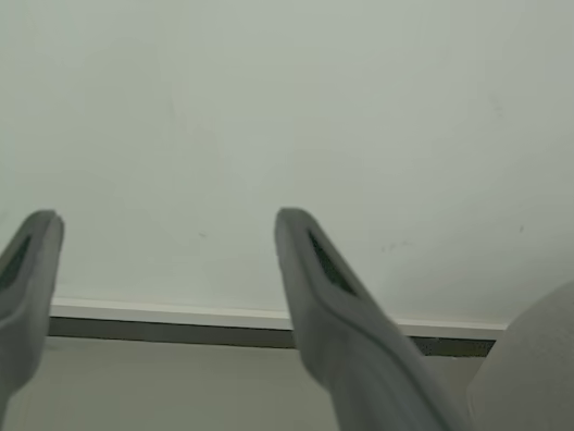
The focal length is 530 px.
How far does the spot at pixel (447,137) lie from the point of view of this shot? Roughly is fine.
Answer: 0.76 metres
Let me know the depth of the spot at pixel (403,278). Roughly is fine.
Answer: 0.87 metres
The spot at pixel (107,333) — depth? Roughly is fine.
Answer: 0.76 metres
